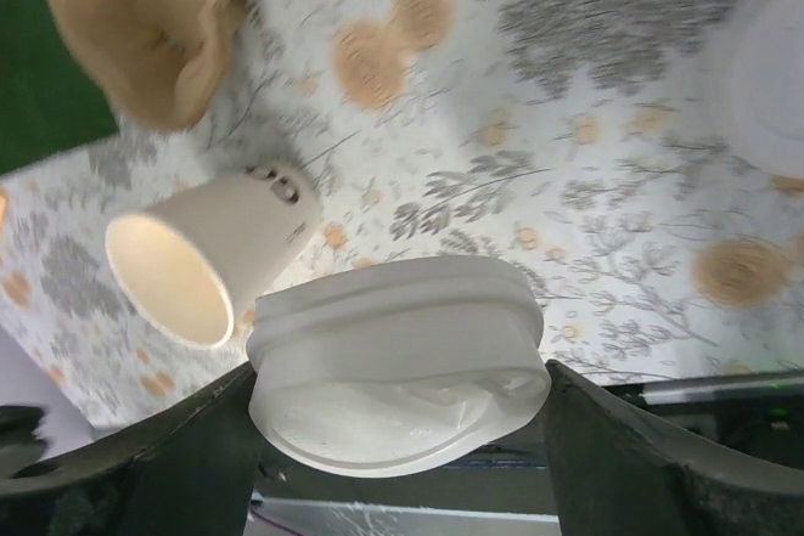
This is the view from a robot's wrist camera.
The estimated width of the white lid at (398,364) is 6.7 centimetres.
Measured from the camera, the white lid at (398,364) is 11.6 centimetres away.
